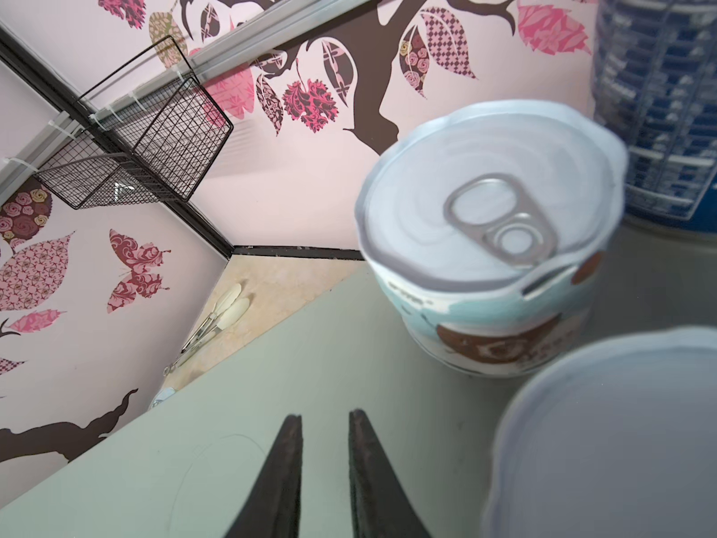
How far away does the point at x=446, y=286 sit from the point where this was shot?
I'd estimate 8.4 cm.

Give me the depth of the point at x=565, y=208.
It's 8.3 cm away.

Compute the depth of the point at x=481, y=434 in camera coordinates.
That's 11.8 cm.

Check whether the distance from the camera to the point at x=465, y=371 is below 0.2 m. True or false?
true

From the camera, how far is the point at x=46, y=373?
About 53.4 cm.

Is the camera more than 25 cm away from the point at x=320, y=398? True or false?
false

